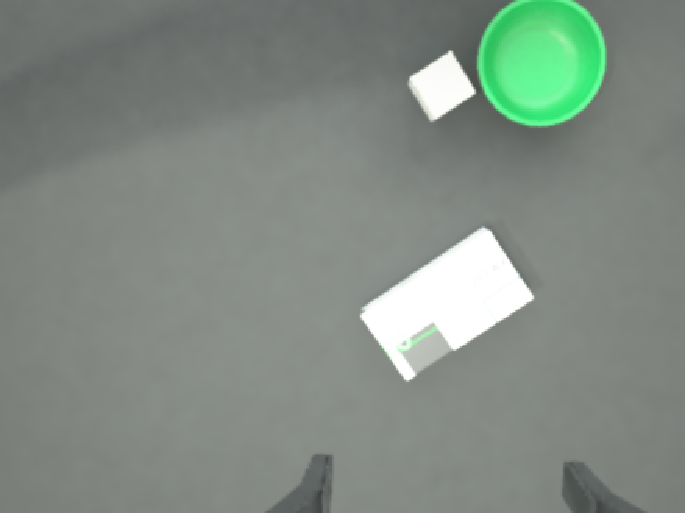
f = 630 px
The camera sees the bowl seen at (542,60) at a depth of forty-three centimetres.
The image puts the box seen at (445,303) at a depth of forty-four centimetres.
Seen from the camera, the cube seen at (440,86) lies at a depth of forty-one centimetres.
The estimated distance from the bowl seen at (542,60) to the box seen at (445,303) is eighteen centimetres.
